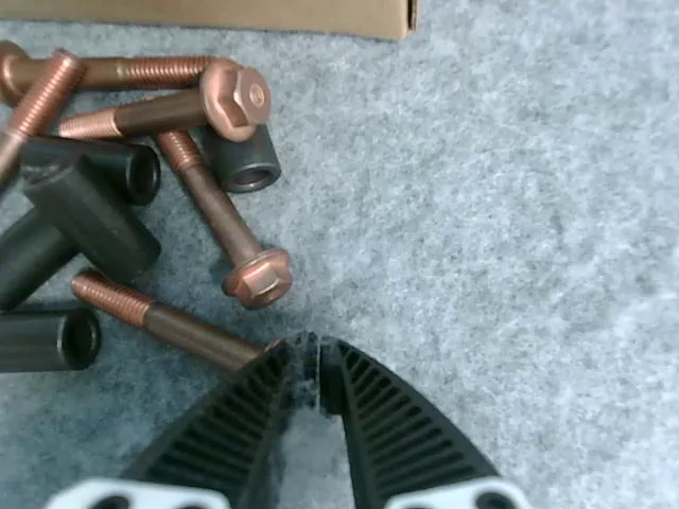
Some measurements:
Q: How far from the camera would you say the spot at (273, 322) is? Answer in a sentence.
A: The camera sees the spot at (273, 322) at a depth of 5.5 in.
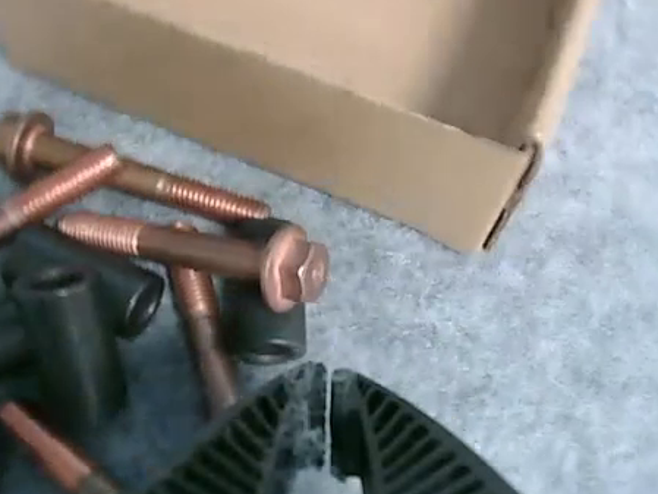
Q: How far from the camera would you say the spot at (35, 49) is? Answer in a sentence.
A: The camera sees the spot at (35, 49) at a depth of 7.5 in.
